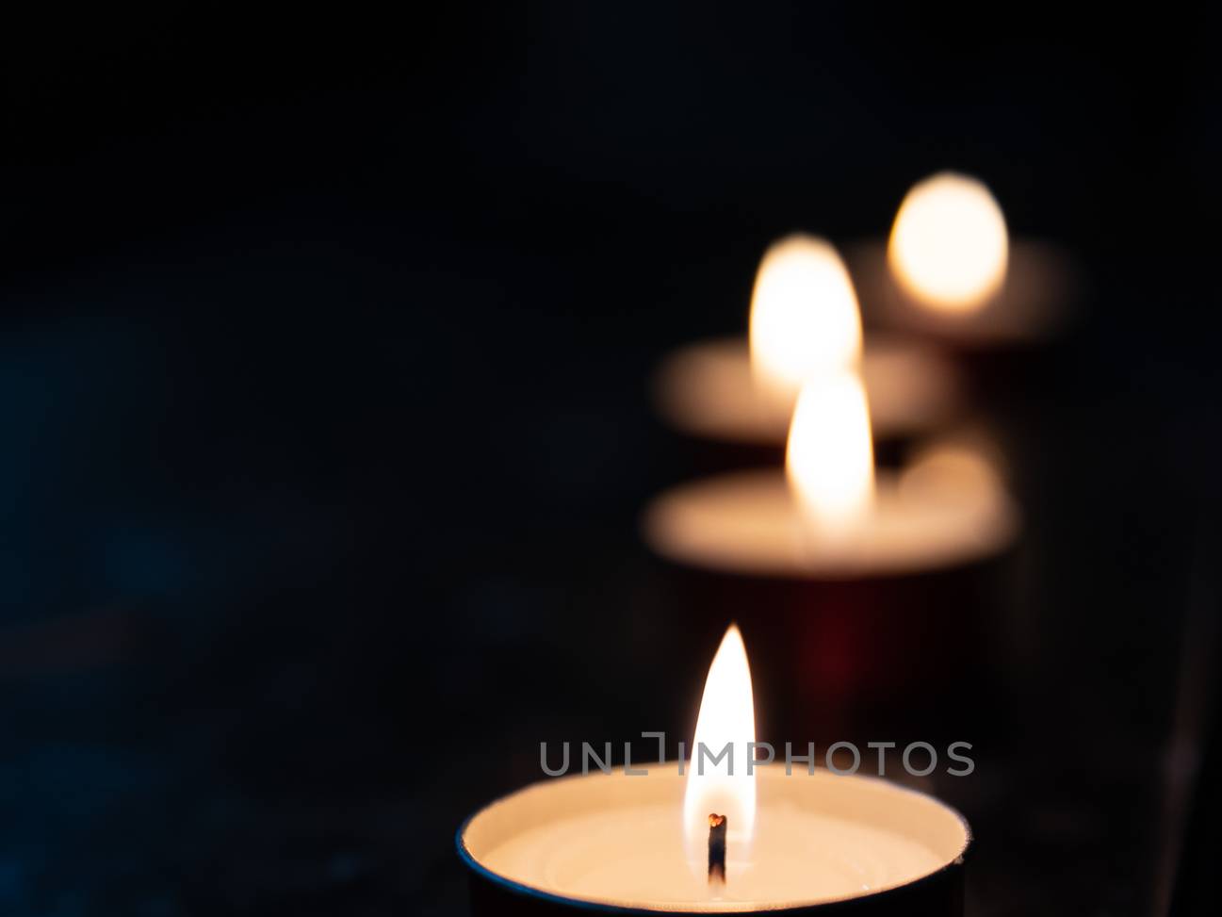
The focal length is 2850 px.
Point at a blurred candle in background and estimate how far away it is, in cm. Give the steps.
Pixel: (798, 356)
Edges: (656, 371), (942, 356)
Size in pixels = sqrt((942 - 656)^2 + (371 - 356)^2) = 286 px
Physical size: about 4.3 cm
Depth = focal length * physical size / size in pixels = 2850 * 4.3 / 286 = 42.8 cm
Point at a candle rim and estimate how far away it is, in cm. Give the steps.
Pixel: (695, 909)
Edges: (460, 856), (971, 851)
Size in pixels = sqrt((971 - 460)^2 + (856 - 851)^2) = 511 px
Physical size: about 3.6 cm
Depth = focal length * physical size / size in pixels = 2850 * 3.6 / 511 = 20.1 cm
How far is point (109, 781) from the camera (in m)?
0.279
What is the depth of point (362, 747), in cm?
29.2
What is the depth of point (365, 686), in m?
0.315
